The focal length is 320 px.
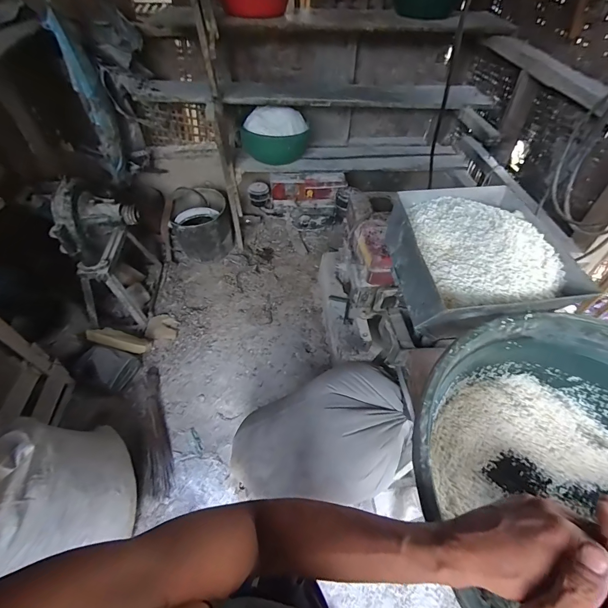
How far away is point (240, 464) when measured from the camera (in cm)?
107.6

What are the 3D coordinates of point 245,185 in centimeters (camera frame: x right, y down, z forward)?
(-36.3, -73.0, 197.0)

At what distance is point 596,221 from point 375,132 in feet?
5.052

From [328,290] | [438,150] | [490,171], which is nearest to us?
[490,171]

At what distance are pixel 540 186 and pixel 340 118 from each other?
3.917ft

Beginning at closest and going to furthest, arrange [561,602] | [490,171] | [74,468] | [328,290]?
[561,602] < [74,468] < [490,171] < [328,290]

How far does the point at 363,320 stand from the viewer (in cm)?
143.9

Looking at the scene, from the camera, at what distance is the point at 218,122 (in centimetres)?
152.3

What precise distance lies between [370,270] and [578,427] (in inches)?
31.08

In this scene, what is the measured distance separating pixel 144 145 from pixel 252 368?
1.550m

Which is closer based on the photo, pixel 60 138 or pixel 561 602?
pixel 561 602

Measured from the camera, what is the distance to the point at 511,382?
1.795ft

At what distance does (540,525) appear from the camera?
256 millimetres

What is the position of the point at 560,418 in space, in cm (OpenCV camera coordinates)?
(41.9, 18.8, 52.3)

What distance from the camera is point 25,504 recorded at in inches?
32.48

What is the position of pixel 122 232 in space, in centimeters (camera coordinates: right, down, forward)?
(-95.5, -37.7, 168.4)

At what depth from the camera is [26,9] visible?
4.786 ft

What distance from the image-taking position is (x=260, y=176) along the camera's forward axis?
1.949m

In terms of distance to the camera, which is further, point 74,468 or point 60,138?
point 60,138

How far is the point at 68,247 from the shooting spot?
1367mm

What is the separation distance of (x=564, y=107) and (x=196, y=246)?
6.174ft

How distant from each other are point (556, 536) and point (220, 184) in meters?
2.203

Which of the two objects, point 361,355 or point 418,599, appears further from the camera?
point 361,355
